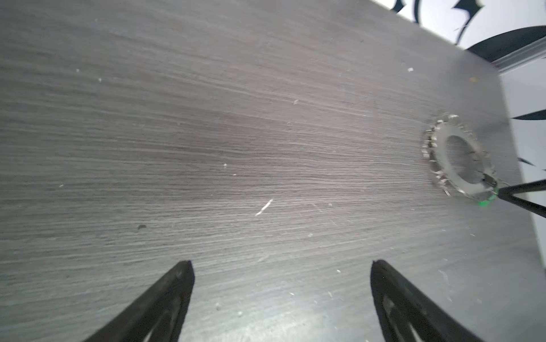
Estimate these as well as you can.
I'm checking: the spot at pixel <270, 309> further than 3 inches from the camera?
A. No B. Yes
B.

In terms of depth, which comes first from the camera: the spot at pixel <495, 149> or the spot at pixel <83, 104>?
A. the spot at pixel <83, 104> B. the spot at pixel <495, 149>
A.

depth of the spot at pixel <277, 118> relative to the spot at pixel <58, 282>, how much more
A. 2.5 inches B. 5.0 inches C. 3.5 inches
C.

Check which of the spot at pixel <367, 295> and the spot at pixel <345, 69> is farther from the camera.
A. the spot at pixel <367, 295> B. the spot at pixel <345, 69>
B.

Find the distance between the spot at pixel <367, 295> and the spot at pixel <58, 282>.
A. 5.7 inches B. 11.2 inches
B.

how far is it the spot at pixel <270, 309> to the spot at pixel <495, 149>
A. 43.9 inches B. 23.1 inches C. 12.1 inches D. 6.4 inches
B.

